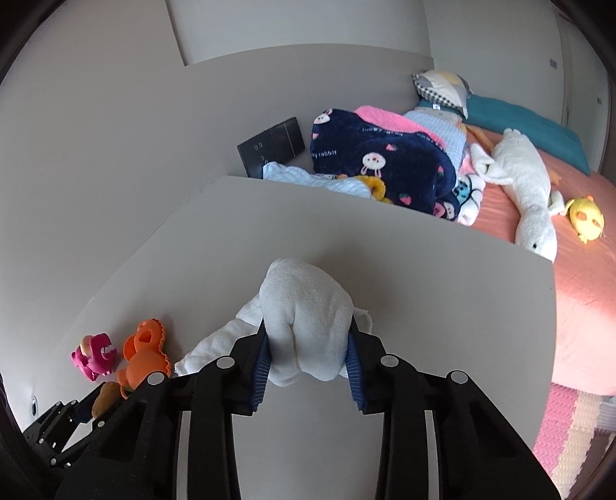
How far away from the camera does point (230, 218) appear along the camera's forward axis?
0.287 m

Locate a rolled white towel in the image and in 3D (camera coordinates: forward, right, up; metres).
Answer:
(304, 307), at (0.104, -0.002, -0.022)

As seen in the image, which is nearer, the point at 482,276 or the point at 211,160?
the point at 482,276

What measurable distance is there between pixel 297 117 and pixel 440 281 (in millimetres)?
478

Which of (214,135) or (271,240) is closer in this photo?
(271,240)

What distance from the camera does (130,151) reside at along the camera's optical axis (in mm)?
238

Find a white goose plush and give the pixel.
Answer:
[527,192]

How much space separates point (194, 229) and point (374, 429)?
0.297 m

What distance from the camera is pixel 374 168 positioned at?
1.259 feet

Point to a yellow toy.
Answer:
(585, 219)

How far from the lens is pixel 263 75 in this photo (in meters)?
0.358

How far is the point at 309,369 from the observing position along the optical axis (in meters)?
0.105

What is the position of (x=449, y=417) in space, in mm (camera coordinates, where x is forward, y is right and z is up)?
(52, 45, -51)

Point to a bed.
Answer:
(585, 292)

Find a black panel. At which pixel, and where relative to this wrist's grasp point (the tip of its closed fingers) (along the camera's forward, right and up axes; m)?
(273, 146), offset (0.315, -0.071, 0.267)

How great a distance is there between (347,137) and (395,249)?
0.319 metres

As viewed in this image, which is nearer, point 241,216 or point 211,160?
point 241,216

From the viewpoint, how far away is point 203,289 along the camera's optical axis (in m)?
0.212

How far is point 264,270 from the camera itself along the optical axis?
21.2 cm

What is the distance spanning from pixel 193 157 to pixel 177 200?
0.242 feet

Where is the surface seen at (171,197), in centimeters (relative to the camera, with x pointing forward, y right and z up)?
(32.1, -21.5, 9.7)

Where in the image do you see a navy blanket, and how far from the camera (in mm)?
(377, 161), 380 mm

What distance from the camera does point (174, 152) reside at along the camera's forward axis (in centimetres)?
29.5
